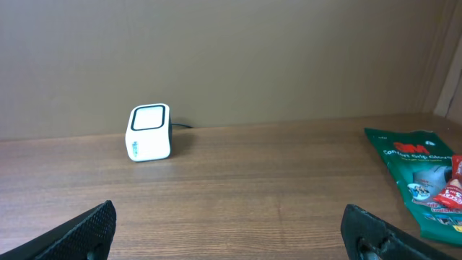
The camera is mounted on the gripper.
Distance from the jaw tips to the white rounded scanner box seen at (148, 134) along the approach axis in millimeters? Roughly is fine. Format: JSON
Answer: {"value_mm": 367}
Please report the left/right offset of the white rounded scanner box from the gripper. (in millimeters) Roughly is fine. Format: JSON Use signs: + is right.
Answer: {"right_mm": -171}
